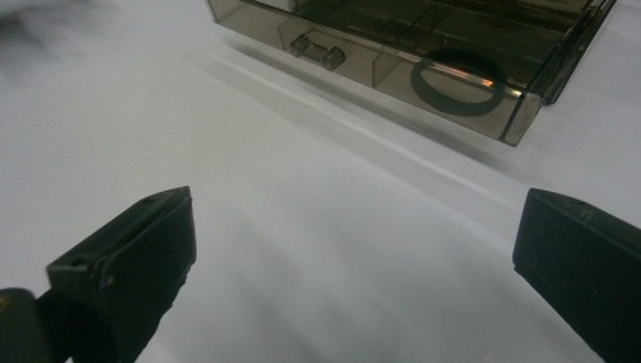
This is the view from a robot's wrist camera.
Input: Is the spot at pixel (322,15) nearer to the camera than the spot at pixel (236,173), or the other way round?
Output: The spot at pixel (236,173).
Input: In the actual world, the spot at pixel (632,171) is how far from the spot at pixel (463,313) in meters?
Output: About 0.125 meters.
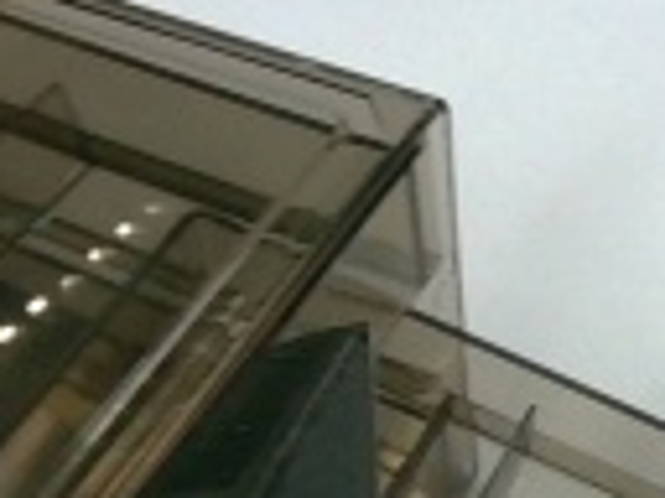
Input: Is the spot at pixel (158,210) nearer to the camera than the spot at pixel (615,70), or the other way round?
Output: The spot at pixel (158,210).
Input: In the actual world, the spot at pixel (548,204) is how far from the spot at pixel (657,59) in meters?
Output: About 0.064 meters.
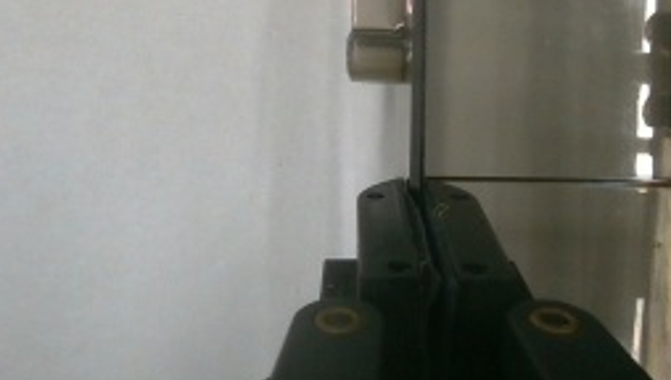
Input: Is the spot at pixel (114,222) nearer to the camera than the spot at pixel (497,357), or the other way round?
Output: The spot at pixel (497,357).
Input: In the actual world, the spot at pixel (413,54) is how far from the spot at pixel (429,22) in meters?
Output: About 0.064 meters.
